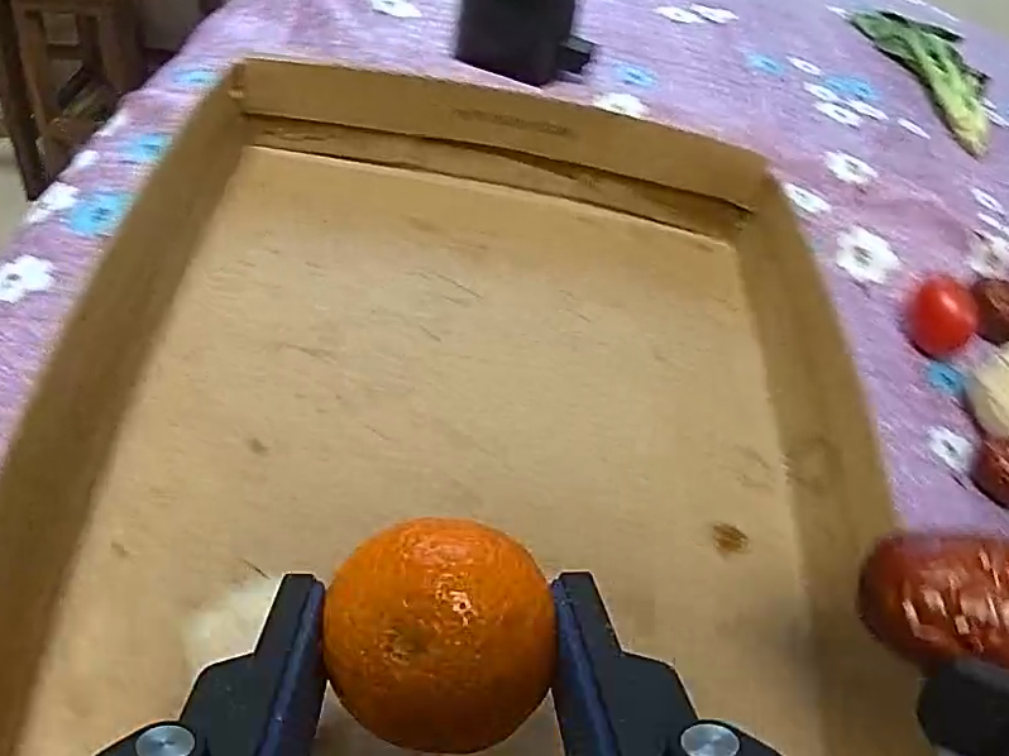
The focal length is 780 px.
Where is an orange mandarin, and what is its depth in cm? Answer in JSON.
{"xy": [439, 635], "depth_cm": 10.3}
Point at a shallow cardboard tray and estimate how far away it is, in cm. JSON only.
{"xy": [474, 123], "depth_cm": 26.4}
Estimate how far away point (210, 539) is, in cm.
17.9
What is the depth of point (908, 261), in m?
0.291
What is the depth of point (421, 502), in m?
0.194
